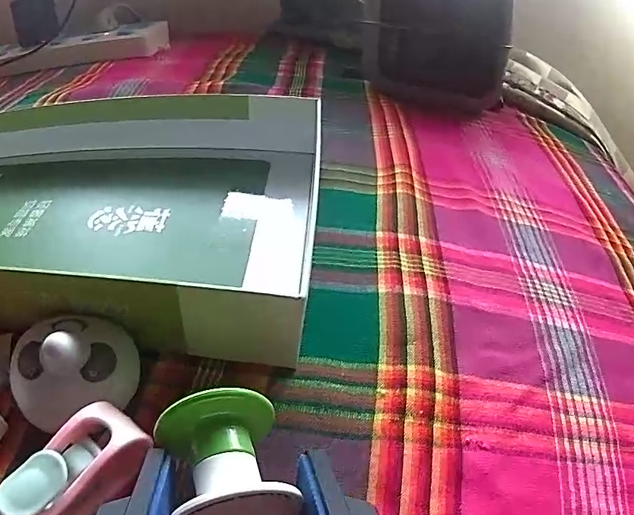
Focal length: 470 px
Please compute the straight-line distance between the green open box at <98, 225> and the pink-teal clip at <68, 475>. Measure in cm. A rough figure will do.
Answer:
14
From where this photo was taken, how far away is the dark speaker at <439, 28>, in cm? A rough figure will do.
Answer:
33
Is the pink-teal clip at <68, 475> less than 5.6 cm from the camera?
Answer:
No.
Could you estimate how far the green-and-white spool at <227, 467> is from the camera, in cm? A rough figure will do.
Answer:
10
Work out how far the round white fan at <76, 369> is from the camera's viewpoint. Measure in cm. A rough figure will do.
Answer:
12
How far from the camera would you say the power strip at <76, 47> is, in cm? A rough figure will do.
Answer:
42
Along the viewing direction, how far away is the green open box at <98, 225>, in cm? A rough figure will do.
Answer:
21
